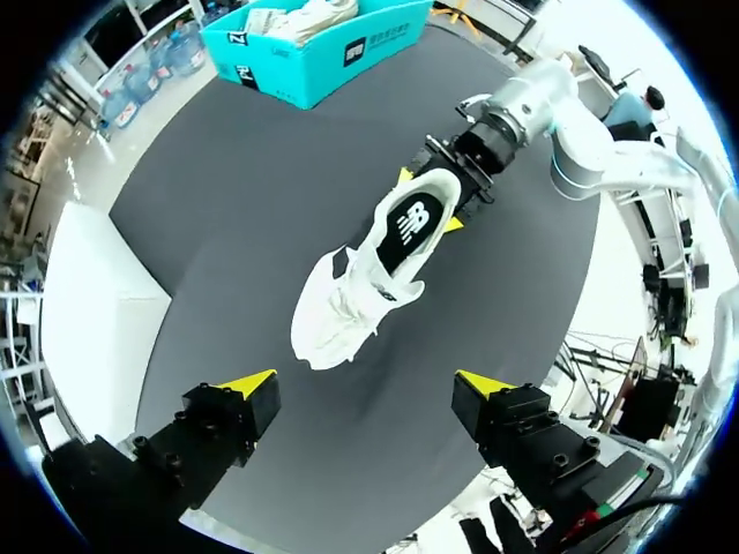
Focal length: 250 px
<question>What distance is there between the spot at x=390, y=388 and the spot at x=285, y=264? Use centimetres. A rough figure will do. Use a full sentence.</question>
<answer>The real-world distance between the spot at x=390, y=388 and the spot at x=285, y=264 is approximately 24 centimeters.</answer>
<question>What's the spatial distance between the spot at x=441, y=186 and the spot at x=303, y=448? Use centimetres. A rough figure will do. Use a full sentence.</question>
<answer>Going straight from the spot at x=441, y=186 to the spot at x=303, y=448 covers 44 centimeters.</answer>
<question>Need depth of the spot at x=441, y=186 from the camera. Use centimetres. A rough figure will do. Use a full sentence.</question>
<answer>Looking through the camera, the spot at x=441, y=186 is about 27 centimeters away.</answer>
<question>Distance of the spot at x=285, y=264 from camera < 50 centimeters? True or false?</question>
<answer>true</answer>
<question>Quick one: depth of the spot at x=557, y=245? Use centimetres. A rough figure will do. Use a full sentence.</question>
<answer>The image puts the spot at x=557, y=245 at a depth of 40 centimeters.</answer>
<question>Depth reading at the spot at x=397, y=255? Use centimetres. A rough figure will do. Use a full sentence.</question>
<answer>The spot at x=397, y=255 lies at roughly 31 centimeters from the camera.</answer>
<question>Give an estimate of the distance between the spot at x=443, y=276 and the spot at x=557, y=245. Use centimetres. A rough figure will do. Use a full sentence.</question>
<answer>distance from the spot at x=443, y=276 to the spot at x=557, y=245 is roughly 29 centimeters</answer>
